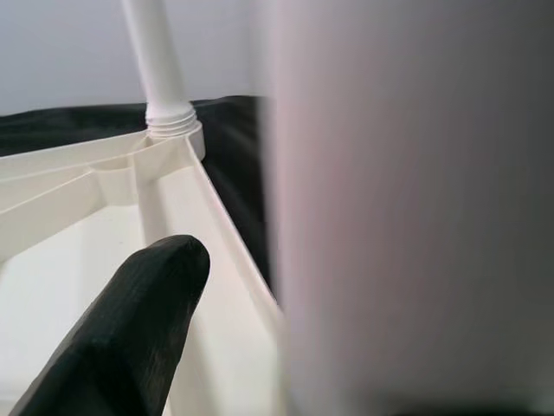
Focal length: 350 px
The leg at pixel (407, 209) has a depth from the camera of 6.0 cm.
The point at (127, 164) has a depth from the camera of 27.5 cm.
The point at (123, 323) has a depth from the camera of 6.1 cm.
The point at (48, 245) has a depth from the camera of 21.8 cm.
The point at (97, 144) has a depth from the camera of 28.2 cm.
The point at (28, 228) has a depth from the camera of 22.9 cm.
